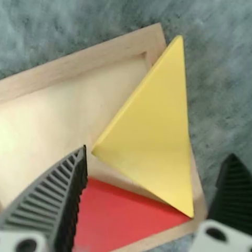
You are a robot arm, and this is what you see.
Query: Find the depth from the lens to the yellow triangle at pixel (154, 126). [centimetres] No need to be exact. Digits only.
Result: 10
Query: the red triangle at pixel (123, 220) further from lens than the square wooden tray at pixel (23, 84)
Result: yes
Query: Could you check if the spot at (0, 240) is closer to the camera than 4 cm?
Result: no
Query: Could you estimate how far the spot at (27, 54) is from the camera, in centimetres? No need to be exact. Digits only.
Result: 9
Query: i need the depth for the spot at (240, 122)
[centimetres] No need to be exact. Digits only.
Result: 12
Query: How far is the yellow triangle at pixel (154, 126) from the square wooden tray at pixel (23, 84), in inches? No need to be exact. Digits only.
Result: 2
